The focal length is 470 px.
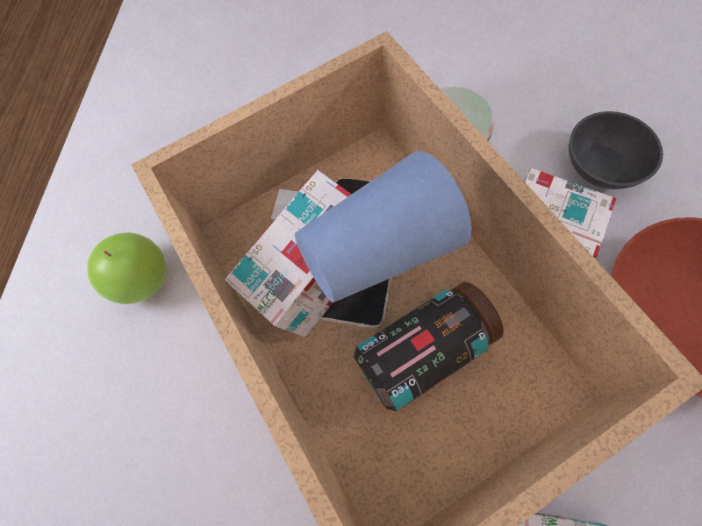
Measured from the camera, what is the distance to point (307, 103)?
43.6cm

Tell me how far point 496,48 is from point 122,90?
1.533ft

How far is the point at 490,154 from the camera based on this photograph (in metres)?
0.38

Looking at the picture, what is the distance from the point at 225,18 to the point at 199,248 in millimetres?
386

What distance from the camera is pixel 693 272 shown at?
0.45 meters

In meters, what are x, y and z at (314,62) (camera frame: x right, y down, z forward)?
(-0.045, -0.250, 0.584)

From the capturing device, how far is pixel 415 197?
0.32 metres

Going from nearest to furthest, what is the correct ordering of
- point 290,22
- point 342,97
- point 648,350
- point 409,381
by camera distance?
point 648,350 < point 409,381 < point 342,97 < point 290,22

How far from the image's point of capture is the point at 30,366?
1.512 ft

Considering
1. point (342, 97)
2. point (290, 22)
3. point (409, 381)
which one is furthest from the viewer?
point (290, 22)

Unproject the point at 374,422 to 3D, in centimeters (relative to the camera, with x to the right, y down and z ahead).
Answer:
(2.1, 14.4, 41.9)

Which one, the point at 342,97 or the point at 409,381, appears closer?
the point at 409,381

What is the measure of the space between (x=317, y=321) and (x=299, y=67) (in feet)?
1.09

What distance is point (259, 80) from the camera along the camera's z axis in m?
0.58

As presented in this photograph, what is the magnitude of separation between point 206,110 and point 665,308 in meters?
0.54

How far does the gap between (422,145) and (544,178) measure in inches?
5.06

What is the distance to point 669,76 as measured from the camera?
0.54 meters

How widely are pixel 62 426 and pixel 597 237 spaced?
0.54 meters

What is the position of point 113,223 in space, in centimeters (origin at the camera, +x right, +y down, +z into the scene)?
(-26.2, -4.4, 51.6)

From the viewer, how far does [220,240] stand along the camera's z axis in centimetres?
49.6

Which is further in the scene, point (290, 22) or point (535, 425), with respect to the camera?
point (290, 22)

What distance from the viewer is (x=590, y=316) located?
1.193 ft
